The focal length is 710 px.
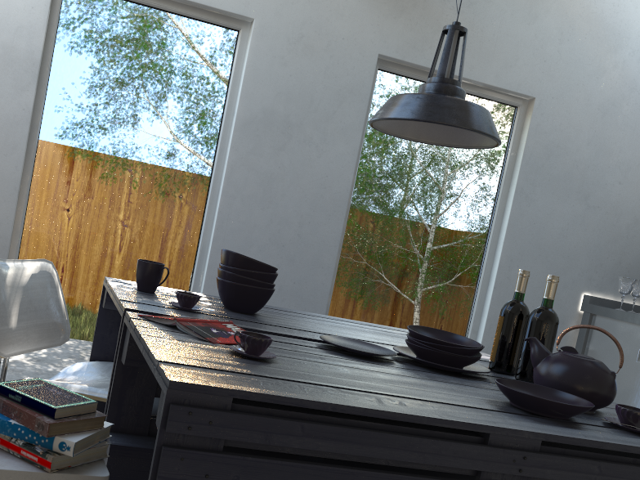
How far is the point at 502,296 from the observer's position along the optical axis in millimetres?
4287

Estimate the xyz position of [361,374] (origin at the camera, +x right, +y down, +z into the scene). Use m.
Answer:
(0.10, 0.34, 1.82)

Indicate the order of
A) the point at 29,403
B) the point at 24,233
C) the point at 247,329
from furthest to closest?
the point at 24,233 > the point at 247,329 > the point at 29,403

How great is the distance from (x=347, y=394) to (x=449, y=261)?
9.19ft

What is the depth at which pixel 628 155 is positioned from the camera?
452 cm

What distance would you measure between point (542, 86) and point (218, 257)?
6.87 feet

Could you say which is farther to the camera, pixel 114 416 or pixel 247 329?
pixel 247 329

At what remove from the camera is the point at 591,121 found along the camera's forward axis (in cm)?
441

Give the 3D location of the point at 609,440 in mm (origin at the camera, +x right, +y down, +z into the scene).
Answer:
(639, 452, 1689)

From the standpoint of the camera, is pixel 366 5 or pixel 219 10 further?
pixel 366 5

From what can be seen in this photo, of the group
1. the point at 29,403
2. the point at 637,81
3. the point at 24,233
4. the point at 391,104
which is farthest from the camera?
the point at 637,81

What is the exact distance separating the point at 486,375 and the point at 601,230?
251 cm

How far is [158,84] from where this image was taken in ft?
11.7

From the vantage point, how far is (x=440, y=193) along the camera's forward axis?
418 centimetres

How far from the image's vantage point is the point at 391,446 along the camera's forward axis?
1.44 metres

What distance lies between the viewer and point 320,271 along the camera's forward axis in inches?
152

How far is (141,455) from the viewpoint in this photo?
1.92m

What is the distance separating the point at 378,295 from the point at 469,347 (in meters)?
1.92

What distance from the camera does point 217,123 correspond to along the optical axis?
12.2 ft

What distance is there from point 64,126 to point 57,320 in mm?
1200

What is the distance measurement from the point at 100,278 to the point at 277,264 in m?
0.93

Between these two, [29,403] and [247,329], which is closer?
[29,403]

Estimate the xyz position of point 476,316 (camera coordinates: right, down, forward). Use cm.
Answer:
(90, 45, 430)
